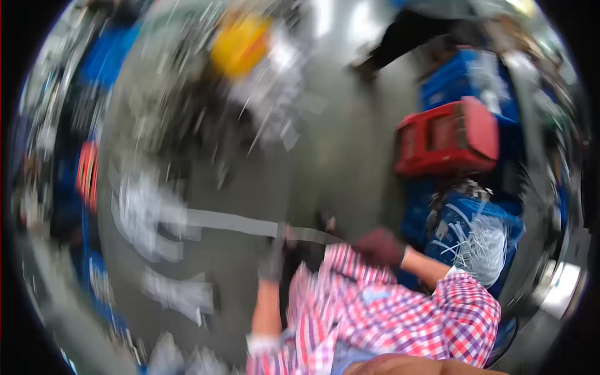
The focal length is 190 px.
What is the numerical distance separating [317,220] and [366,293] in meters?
0.978

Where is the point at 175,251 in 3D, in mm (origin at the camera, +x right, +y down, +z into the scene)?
(-433, 222, 520)

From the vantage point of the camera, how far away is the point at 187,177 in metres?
0.485

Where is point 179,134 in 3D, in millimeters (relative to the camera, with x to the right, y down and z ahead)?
(-293, -122, 378)

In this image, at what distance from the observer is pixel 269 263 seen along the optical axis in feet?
1.220

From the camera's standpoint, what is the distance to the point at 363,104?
1.338m

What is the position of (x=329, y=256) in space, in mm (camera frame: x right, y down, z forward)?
(79, 213, 549)

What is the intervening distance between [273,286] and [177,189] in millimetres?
395

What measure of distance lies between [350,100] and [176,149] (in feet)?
4.203

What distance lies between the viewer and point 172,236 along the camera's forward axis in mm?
506

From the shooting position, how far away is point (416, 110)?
1182 mm

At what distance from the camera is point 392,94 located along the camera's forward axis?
1.269 m

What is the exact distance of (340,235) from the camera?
1204 millimetres

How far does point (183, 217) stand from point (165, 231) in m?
0.104

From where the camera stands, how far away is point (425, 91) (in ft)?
3.427

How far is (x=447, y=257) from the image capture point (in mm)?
638
